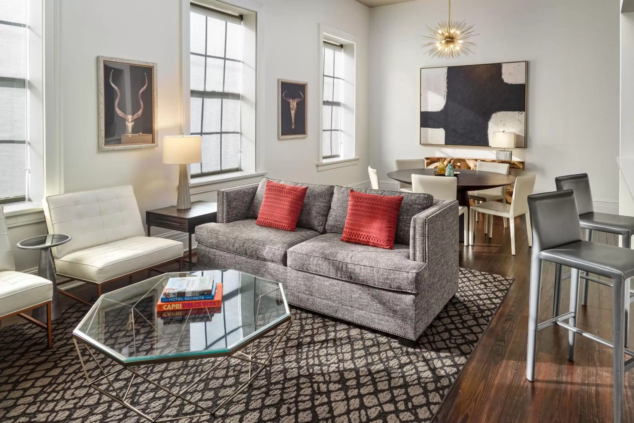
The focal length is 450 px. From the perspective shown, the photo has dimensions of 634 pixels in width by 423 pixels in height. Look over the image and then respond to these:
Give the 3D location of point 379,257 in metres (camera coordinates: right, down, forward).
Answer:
(0.40, 0.29, 2.92)

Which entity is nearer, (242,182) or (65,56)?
(65,56)

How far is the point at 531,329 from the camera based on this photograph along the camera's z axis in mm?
2256

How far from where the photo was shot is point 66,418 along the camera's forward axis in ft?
6.72

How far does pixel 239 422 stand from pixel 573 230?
186cm

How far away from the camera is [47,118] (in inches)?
132

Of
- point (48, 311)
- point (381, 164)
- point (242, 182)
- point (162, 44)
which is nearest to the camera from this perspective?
point (48, 311)

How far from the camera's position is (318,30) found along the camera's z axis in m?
6.27

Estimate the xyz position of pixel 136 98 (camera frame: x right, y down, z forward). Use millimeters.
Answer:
(-1589, -996, 3994)

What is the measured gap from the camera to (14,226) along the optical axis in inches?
129

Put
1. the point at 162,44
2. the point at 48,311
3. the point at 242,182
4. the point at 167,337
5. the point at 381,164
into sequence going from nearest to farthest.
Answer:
the point at 167,337 → the point at 48,311 → the point at 162,44 → the point at 242,182 → the point at 381,164

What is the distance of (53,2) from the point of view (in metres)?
3.31

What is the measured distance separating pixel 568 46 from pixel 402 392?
5.71 meters

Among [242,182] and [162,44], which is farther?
[242,182]

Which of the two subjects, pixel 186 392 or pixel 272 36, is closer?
pixel 186 392

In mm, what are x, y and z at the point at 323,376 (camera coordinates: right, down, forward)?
(32, 869, 2393)

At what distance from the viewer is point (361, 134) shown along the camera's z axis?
770 cm

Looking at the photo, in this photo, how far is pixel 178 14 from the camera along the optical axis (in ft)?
14.1

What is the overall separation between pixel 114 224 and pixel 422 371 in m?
2.60

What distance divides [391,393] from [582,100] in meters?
5.51

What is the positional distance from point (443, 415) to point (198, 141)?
304cm

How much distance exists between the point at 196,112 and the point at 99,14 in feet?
4.48

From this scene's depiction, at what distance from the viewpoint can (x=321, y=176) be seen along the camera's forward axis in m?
6.72
